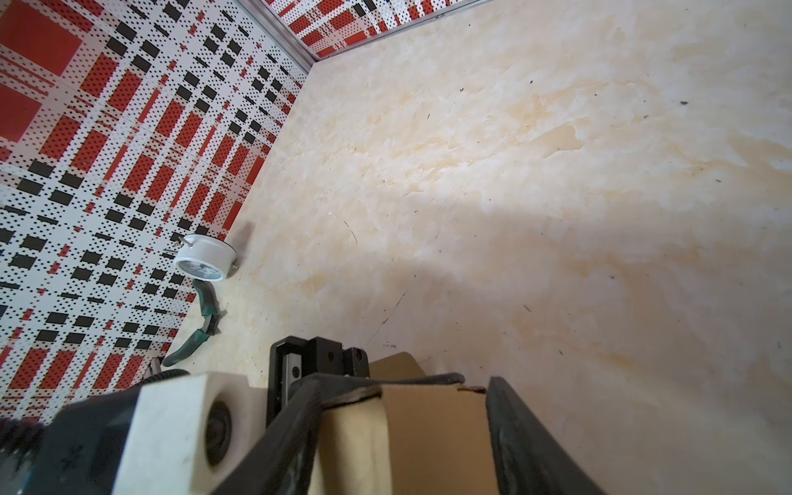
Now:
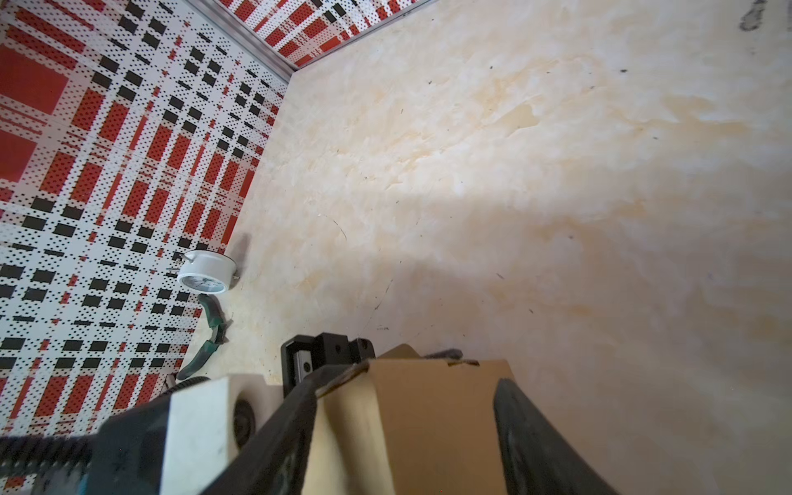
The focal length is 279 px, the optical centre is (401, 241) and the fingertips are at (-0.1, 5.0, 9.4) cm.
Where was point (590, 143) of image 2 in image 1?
[640, 176]
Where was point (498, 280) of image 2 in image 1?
[525, 312]
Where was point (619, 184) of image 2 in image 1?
[672, 225]
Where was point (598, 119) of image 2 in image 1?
[651, 152]
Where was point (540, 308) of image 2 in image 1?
[571, 350]
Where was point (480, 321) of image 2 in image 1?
[500, 354]
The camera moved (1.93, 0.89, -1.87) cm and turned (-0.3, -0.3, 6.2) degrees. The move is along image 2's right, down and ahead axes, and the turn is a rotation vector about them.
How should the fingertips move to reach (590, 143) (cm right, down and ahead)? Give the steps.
Match in image 1: (640, 176)
Lens distortion: small
With the camera's turn undone = (640, 176) rotated by (0.3, 0.3, -6.2) degrees = (634, 148)
Parallax in x = 634 - 590 = 44 px
Pixels from centre = 634 - 401 = 233 px
Depth = (focal length × move right - pixels from centre × move ahead) / parallax = (279 × 1.93 - 233 × (-1.87)) / 44 = (538.47 - (-435.71)) / 44 = 974.18 / 44 = 22.1 cm
Right of the camera ≈ 15.0 cm
Down from the camera ≈ -7.3 cm
From the fingertips = (right, down, depth) - fingertips = (15.0, -7.3, 22.1) - (-0.1, 5.0, 9.4) = (15.1, -12.3, 12.7) cm
Between the fingers? no
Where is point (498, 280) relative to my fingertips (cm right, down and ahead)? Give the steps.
Match in image 1: (525, 312)
Lens distortion: small
With the camera's turn undone = (525, 312) rotated by (0.3, 0.3, -6.2) degrees = (533, 297)
Parallax in x = 533 - 498 = 35 px
Pixels from centre = 533 - 401 = 132 px
Depth = (focal length × move right - pixels from centre × move ahead) / parallax = (279 × 1.93 - 132 × (-1.87)) / 35 = (538.47 - (-246.84)) / 35 = 785.31 / 35 = 22.4 cm
Right of the camera ≈ 7.8 cm
Down from the camera ≈ 2.9 cm
From the fingertips = (right, down, depth) - fingertips = (7.8, 2.9, 22.4) - (-0.1, 5.0, 9.4) = (7.9, -2.1, 13.0) cm
Between the fingers? no
